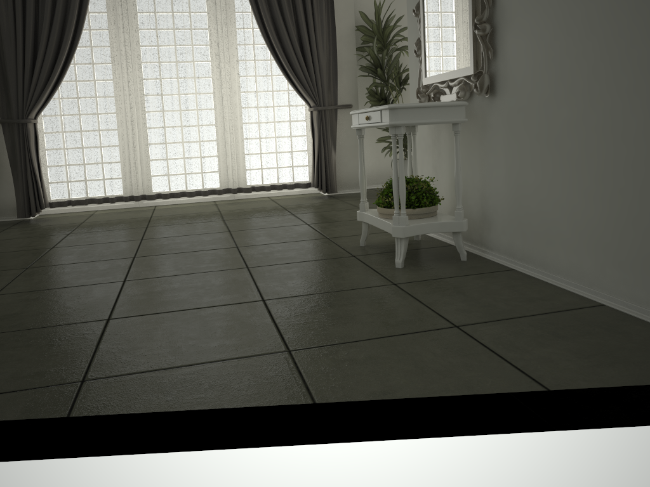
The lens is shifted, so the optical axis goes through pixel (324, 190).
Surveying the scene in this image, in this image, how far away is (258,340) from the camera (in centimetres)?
190

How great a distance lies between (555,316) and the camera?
1979mm

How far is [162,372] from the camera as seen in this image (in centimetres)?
167

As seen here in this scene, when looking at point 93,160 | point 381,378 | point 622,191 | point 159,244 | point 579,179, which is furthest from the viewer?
point 93,160

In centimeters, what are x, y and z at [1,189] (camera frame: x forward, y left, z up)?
(537, 310, 1)

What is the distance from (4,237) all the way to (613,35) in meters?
4.37

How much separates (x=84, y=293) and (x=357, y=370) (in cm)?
156

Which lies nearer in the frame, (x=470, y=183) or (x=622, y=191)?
(x=622, y=191)

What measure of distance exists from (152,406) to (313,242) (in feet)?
6.95

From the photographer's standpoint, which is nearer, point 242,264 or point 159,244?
point 242,264

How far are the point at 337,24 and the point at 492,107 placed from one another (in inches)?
142

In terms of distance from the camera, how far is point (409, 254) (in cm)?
305

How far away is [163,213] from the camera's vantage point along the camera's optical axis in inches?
210

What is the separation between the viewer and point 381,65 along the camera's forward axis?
5752 millimetres

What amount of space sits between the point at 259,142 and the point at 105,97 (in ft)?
5.10

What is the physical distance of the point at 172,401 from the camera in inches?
58.5

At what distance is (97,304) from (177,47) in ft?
12.2

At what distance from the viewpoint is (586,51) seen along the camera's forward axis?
210cm

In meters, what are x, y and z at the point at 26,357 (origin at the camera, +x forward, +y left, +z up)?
(1.85, 0.98, -0.55)

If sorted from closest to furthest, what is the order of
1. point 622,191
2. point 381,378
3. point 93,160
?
point 381,378
point 622,191
point 93,160

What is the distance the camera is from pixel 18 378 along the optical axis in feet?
5.54

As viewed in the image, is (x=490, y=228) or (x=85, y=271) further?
(x=85, y=271)

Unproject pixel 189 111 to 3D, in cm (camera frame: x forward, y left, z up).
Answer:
(564, 136, 79)
